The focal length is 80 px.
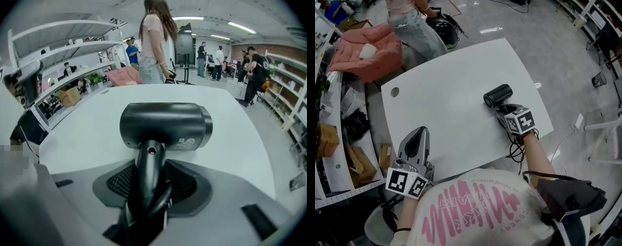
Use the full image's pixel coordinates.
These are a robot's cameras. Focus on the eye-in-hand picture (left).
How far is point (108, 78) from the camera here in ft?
3.429

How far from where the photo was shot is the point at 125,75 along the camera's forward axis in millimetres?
1320

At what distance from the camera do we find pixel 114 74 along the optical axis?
113.4 cm

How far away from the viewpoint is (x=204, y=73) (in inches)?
123.23

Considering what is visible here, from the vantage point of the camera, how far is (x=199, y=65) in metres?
3.022

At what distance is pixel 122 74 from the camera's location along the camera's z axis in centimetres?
126.8

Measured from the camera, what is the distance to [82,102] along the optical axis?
0.873m

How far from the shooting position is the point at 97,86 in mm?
1197

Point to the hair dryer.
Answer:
[164,126]
